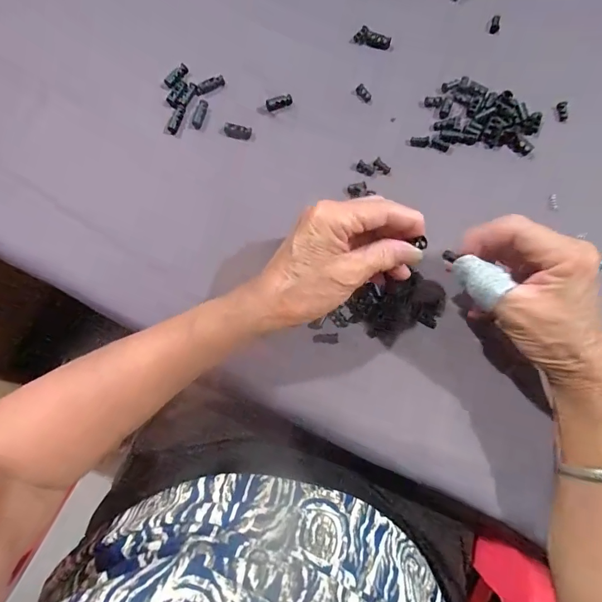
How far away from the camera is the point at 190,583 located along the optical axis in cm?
21.2

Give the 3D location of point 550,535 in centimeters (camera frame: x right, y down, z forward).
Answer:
(18.0, 16.9, 27.7)

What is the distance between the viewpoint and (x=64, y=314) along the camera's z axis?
851 mm

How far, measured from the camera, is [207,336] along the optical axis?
0.831 feet

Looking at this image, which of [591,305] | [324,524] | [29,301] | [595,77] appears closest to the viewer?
[591,305]

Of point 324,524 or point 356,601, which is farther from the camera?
point 324,524

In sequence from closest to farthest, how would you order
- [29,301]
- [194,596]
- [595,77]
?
[194,596] → [595,77] → [29,301]

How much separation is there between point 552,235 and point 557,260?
0.02 m

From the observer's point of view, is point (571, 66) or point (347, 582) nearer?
point (347, 582)

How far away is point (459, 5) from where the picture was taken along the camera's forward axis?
0.45m

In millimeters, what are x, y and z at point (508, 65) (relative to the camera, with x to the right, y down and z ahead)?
(253, -288, 471)

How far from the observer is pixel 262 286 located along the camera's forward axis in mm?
252

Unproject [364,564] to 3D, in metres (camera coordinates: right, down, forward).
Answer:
(0.045, 0.185, 0.269)

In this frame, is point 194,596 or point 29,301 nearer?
point 194,596

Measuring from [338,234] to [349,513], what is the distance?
0.21 meters

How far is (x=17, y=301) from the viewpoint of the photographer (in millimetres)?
761

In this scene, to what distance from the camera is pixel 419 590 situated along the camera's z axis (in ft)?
0.94

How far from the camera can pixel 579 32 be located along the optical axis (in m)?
0.43

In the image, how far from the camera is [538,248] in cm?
24.4

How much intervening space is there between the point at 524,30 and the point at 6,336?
988 mm

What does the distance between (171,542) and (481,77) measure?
59.5 centimetres

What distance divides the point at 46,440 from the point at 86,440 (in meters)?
0.02

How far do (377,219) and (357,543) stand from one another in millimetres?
229
